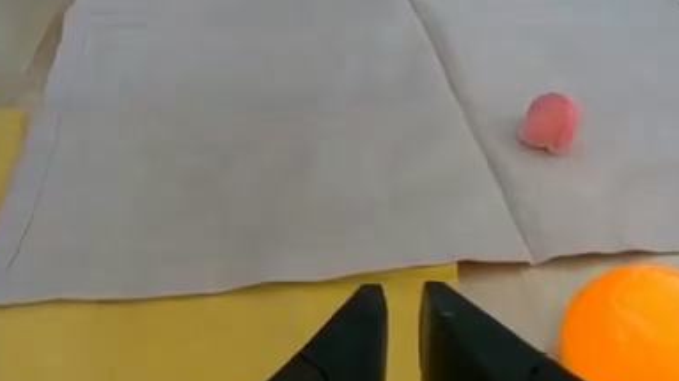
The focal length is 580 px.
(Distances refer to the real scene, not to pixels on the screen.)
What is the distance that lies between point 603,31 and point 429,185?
9.03 inches

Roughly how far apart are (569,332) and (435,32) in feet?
0.825

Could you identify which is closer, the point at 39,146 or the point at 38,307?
the point at 38,307

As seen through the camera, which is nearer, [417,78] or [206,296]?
[206,296]

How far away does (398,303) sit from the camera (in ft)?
0.739

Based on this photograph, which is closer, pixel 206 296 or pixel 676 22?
pixel 206 296

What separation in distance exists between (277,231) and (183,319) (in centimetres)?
5.6

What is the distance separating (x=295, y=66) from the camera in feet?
1.144

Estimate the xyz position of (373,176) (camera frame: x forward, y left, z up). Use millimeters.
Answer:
(280, -16, 7)

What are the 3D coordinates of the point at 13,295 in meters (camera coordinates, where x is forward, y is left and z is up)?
(0.217, 0.123, -0.040)

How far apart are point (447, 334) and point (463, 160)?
0.720 feet

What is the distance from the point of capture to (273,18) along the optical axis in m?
0.390

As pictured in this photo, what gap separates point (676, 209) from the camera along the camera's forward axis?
0.908ft

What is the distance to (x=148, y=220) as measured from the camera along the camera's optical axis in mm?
249

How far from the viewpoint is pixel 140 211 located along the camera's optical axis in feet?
0.832

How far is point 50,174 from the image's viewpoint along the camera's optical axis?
0.267m

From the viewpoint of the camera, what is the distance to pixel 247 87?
32.9 cm

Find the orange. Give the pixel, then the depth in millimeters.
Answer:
[649, 339], 173 millimeters
